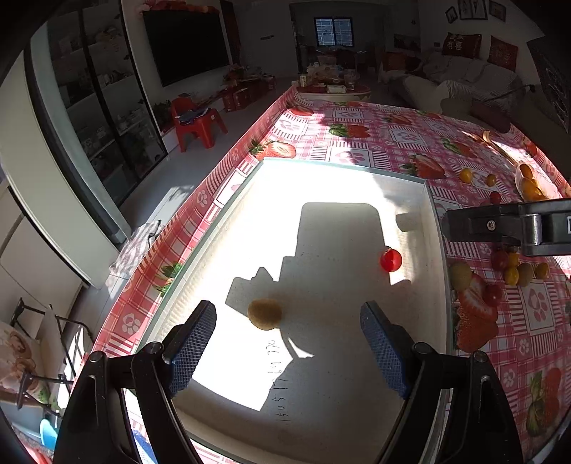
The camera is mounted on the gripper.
Need the farther of the brownish fruit at pixel (x=264, y=311) and the white tray from the camera.
1) the brownish fruit
2) the white tray
2
Quick check: the brownish fruit at pixel (x=264, y=311) wider than 0.06 m?
1) Yes
2) No
2
